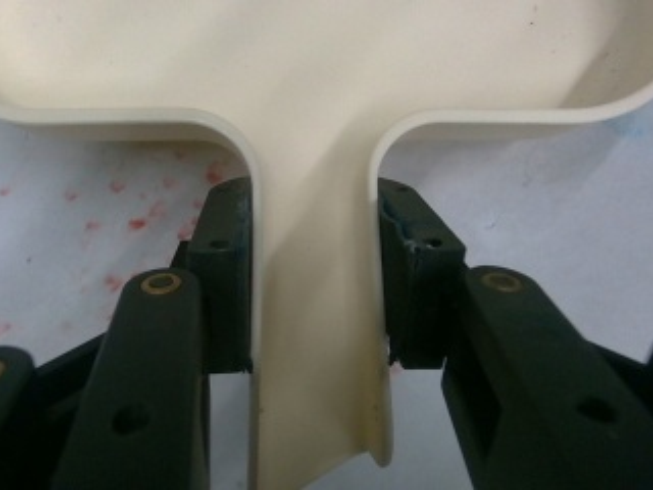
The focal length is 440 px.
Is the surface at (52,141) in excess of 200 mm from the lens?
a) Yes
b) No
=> b
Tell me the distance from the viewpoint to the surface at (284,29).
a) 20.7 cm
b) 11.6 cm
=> b
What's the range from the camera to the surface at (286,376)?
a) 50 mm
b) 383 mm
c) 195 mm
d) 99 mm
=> d
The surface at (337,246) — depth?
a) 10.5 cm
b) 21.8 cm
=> a
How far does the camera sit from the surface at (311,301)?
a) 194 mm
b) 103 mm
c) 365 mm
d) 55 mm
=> b
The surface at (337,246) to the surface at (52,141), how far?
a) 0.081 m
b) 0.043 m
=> a
